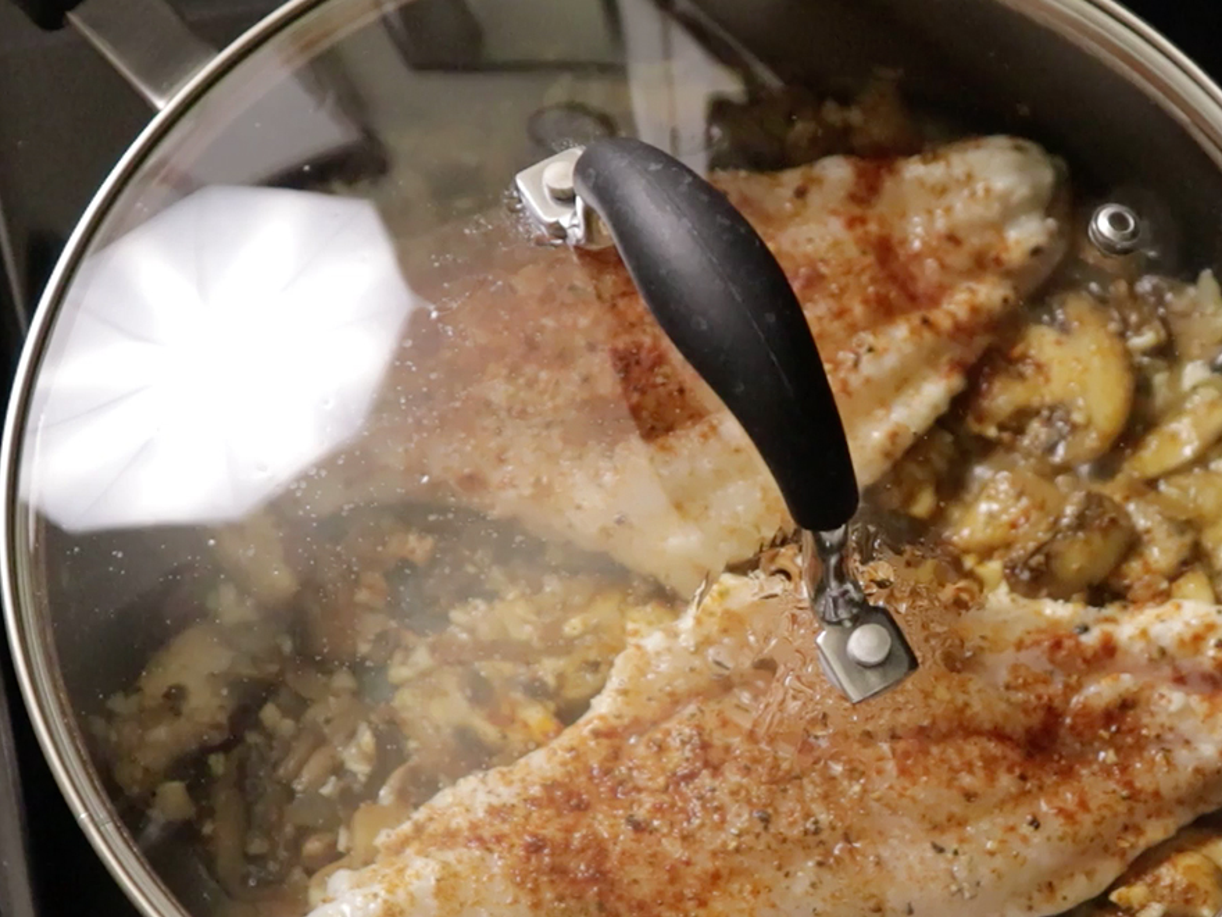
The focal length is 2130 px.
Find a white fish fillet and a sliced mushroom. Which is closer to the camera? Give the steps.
White fish fillet: at (800, 816), depth ~ 42.7 cm
Sliced mushroom: at (1058, 385), depth ~ 47.0 cm
Comparison: 42.7 < 47.0
Answer: white fish fillet
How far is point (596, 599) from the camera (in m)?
0.443
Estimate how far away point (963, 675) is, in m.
0.436
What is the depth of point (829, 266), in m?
0.472
